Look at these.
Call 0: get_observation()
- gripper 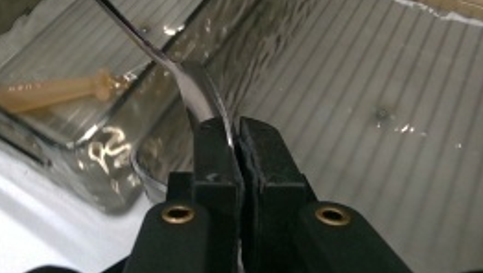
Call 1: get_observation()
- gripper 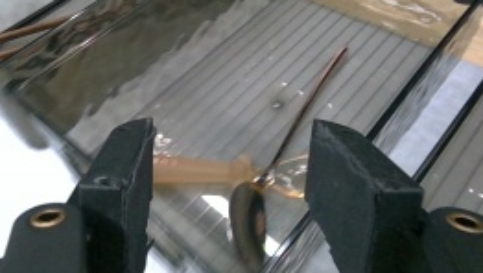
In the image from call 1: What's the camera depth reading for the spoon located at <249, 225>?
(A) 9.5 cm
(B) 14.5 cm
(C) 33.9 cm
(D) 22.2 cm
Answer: D
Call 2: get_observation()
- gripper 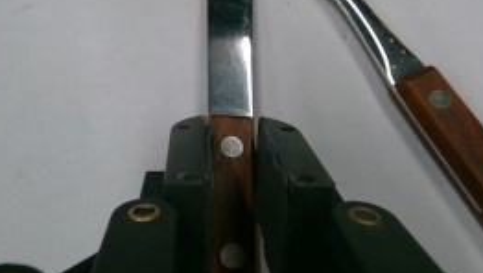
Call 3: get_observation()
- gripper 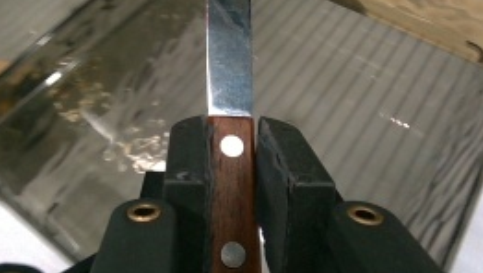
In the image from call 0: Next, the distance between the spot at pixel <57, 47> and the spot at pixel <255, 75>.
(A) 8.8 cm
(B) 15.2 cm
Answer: B
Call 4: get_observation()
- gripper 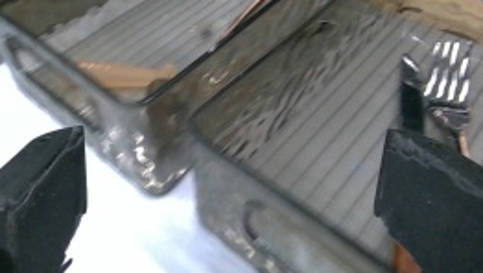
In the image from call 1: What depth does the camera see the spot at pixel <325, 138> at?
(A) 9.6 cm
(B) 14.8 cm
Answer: A
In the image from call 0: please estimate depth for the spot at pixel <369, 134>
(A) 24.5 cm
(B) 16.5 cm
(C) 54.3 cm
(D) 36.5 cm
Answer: A
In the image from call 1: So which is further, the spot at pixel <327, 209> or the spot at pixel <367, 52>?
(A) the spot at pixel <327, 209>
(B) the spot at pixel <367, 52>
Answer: B
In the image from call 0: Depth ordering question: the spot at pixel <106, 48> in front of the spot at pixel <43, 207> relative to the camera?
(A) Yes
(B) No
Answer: B
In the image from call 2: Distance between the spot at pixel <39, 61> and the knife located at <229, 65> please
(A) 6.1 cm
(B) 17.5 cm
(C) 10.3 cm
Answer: A
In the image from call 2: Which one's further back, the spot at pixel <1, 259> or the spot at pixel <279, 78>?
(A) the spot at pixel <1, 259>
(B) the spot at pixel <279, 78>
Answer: B
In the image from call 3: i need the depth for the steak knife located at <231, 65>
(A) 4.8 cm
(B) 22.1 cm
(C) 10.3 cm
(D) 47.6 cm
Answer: C
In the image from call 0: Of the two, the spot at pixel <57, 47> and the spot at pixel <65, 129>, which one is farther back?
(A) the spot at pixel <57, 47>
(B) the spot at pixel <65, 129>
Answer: A
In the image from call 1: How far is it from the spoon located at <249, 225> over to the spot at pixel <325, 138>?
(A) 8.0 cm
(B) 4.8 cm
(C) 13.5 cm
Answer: C
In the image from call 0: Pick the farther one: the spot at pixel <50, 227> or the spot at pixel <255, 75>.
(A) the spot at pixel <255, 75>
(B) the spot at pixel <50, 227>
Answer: A
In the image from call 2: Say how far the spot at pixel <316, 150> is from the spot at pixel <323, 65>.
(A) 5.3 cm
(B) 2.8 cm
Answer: B
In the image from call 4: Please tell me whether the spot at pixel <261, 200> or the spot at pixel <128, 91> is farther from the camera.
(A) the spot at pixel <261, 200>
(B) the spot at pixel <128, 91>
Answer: B
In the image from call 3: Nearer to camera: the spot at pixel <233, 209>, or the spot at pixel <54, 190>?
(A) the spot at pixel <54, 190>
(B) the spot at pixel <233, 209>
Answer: B
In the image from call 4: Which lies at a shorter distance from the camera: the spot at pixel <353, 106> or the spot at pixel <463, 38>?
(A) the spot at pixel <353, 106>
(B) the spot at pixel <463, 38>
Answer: A
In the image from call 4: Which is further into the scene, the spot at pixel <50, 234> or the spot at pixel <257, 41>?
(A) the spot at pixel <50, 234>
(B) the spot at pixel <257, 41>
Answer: B
